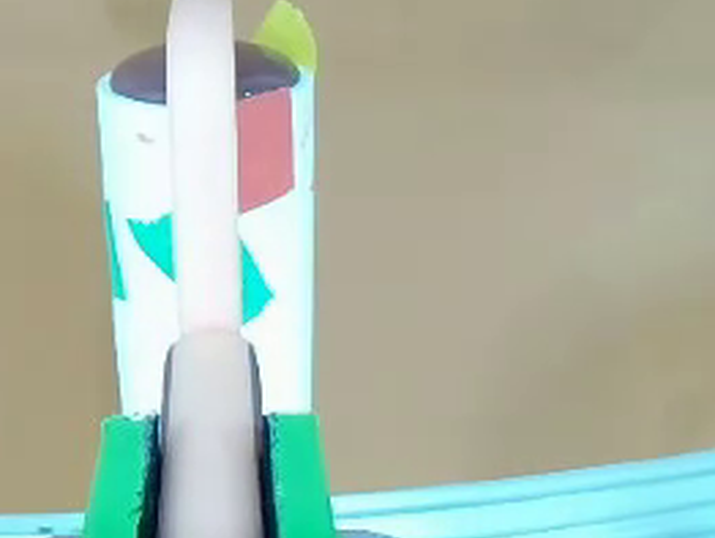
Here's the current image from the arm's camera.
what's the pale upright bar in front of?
a white cylinder-shaped object
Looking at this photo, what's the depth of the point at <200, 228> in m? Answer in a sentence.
The distance between the lens and the point at <200, 228> is 0.150 m.
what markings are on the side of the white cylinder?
red and teal angular patches
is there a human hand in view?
No, there's no hand in view.
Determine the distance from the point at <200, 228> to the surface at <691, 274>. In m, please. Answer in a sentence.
The distance separating the point at <200, 228> and the surface at <691, 274> is roughly 0.424 m.
